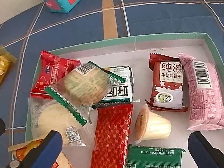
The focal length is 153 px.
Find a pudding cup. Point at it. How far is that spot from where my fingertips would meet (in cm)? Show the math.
Where the fingertips would meet: pixel (124, 128), depth ≈ 12.9 cm
Pudding cup: pixel (152, 127), depth ≈ 15.7 cm
Forward = object depth − fingertip depth = 15.7 − 12.9 = 2.8 cm
Right of the fingertips ≈ 3.0 cm
Down from the fingertips ≈ 0.6 cm
Straight-line distance = √(forward² + right² + down²) = √(2.8² + 3.0² + 0.6²) = 4.1 cm
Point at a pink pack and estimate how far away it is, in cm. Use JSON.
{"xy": [204, 93], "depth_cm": 15.9}
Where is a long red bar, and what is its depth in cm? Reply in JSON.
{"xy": [111, 148], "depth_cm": 16.0}
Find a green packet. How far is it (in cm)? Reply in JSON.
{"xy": [153, 162], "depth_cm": 14.9}
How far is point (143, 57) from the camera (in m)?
0.236
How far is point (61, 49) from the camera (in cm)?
23.2
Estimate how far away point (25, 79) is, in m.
0.255
